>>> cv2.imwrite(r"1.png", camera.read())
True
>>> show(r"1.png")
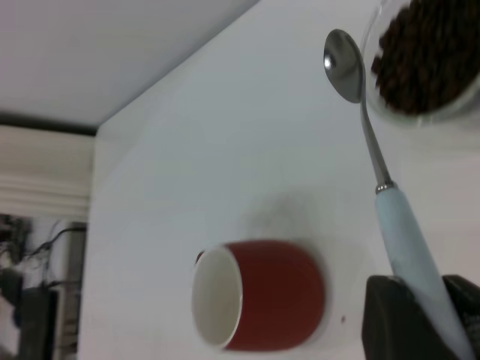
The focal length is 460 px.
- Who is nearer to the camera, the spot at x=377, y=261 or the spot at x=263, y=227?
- the spot at x=377, y=261
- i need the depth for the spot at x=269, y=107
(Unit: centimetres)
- 48.1 centimetres
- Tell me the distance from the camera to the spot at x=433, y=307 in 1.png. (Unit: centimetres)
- 11.2 centimetres
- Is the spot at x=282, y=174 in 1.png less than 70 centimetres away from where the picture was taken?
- yes
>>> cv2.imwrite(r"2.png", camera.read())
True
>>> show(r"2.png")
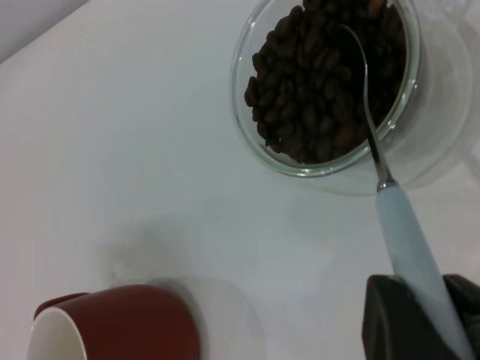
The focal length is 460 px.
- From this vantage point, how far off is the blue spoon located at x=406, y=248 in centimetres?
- 12.4 centimetres
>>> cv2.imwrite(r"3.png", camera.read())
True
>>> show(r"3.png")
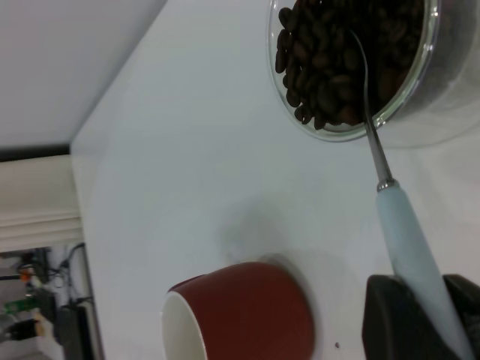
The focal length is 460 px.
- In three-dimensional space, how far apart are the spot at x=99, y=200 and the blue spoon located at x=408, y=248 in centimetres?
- 71.1 centimetres
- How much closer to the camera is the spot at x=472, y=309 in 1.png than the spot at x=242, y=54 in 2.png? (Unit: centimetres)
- 10.9 centimetres
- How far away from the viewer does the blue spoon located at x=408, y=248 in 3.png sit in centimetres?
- 12.4 centimetres
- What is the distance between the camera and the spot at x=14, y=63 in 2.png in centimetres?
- 55.5 centimetres
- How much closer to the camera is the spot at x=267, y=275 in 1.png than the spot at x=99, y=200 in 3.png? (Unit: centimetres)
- 42.6 centimetres
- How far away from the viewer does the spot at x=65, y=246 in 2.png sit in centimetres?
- 45.1 centimetres
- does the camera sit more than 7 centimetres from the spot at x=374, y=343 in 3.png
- yes
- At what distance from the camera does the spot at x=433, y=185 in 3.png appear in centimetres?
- 23.5 centimetres
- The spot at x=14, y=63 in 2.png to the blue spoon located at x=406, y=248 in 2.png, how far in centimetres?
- 55.7 centimetres
